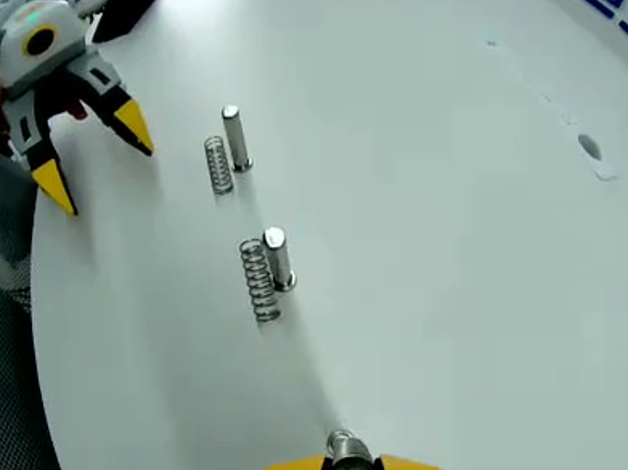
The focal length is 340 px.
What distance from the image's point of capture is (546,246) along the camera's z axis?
0.761 ft

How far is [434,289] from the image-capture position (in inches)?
8.37

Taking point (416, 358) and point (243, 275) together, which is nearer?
point (416, 358)

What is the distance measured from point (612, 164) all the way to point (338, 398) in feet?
1.38

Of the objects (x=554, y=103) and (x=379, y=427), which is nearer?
(x=379, y=427)

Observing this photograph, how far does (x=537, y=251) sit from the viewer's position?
229 millimetres

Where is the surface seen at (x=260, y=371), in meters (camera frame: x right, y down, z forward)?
(-0.033, 0.079, 0.187)

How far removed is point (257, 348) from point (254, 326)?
1.4 cm

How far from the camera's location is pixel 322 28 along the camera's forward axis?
1.242ft

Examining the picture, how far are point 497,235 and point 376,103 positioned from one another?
0.533ft

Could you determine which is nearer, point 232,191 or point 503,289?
point 503,289

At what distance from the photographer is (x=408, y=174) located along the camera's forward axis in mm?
259

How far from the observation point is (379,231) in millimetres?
233

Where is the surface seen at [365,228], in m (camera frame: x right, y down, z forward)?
(0.035, -0.005, 0.234)

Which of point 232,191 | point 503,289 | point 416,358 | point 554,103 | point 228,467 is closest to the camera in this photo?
point 228,467

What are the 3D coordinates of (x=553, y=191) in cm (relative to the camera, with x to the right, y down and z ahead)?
(22.1, -5.2, 26.2)

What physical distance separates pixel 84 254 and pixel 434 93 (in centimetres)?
35.1

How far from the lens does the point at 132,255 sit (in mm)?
225

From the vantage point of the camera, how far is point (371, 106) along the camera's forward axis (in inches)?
11.74

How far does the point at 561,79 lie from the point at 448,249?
408mm

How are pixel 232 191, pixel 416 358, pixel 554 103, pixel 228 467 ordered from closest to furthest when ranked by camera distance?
1. pixel 228 467
2. pixel 416 358
3. pixel 232 191
4. pixel 554 103

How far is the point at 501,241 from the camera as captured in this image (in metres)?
0.23

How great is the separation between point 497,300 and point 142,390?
0.25 m
